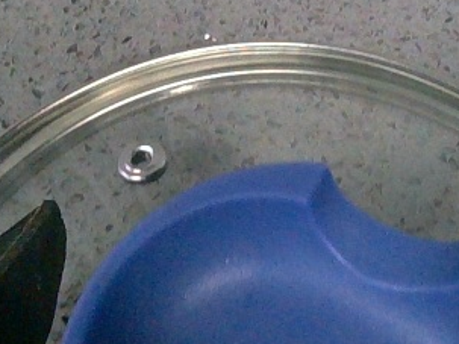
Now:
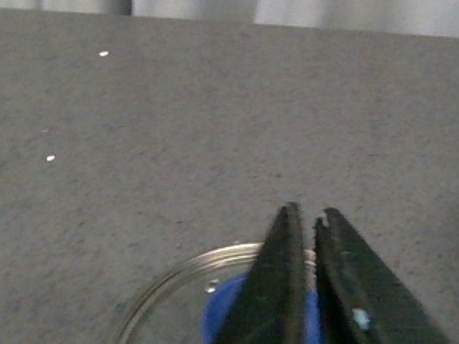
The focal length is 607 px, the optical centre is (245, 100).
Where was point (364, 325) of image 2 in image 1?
on the gripper
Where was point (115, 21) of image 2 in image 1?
out of view
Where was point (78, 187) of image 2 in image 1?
out of view
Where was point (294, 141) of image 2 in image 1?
out of view
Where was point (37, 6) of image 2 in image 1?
out of view
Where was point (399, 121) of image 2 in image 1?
out of view
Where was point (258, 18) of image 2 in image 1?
out of view
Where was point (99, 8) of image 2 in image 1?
out of view
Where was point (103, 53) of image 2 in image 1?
out of view
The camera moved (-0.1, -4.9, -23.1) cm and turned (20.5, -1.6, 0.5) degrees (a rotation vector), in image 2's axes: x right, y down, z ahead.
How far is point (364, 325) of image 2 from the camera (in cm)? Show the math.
Match in image 1: it moves with the camera, so can't triangulate
Depth by eye: about 7.1 cm
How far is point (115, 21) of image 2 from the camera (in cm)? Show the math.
Match in image 1: out of view, so can't triangulate
Depth by eye: about 63.6 cm
